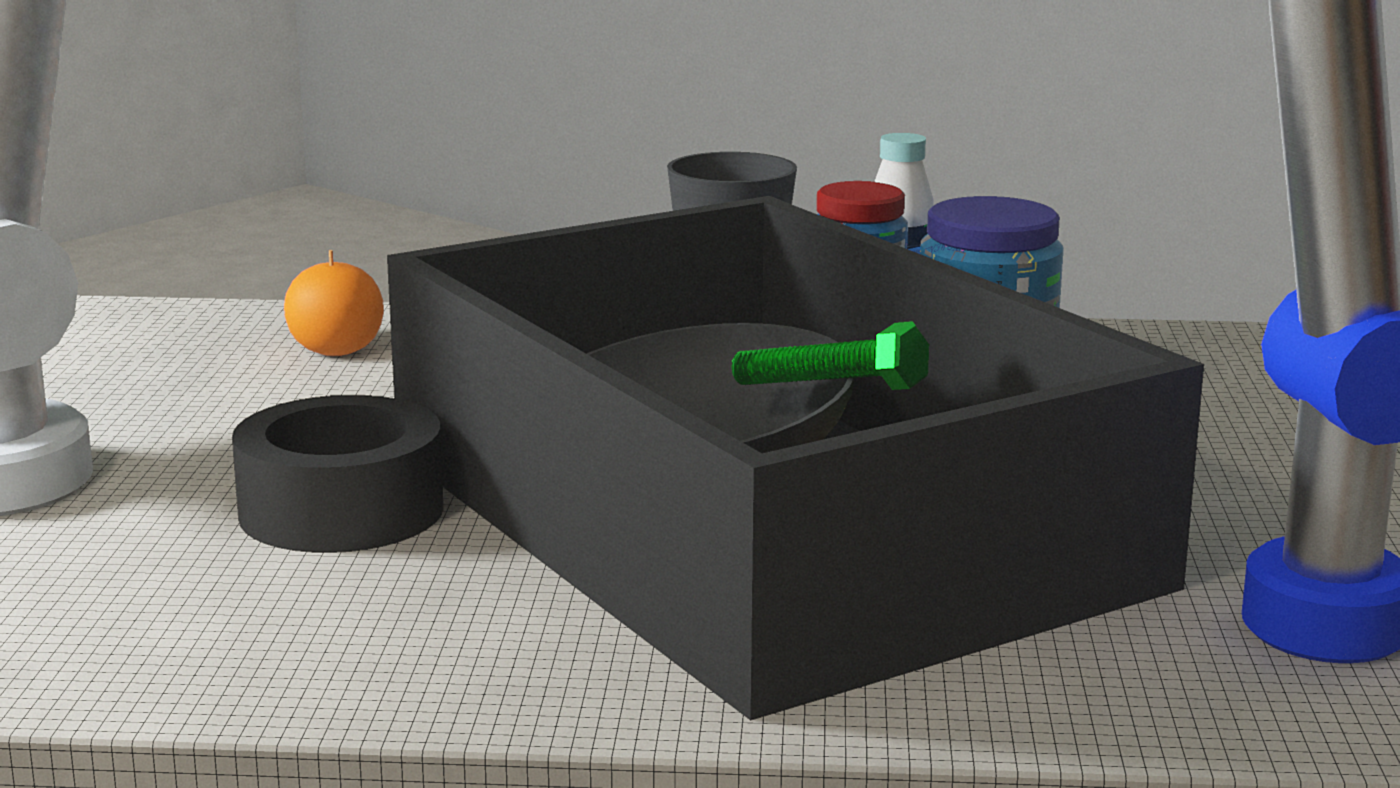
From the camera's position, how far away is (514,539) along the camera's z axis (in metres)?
1.105

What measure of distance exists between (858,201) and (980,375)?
0.195 meters

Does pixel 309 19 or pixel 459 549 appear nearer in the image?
pixel 459 549

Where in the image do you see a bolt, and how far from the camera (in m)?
(841, 360), 1.124 m

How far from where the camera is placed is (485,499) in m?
1.128

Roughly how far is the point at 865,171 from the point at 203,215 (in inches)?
66.71

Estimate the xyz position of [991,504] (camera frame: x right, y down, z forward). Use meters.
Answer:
(0.134, 0.051, 0.963)

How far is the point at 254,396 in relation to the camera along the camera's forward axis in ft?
4.318

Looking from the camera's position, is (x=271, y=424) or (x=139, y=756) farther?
(x=271, y=424)

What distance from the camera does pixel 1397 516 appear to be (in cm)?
114.1

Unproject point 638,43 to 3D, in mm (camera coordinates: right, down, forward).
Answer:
(-128, -731, 4365)

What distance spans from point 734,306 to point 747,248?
0.037 metres

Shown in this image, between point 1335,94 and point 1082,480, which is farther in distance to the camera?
point 1082,480

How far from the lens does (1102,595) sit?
3.349ft

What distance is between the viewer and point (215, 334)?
56.42 inches

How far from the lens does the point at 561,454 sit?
1.038m

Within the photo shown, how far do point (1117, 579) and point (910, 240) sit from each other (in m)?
0.424

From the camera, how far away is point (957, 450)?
37.07 inches
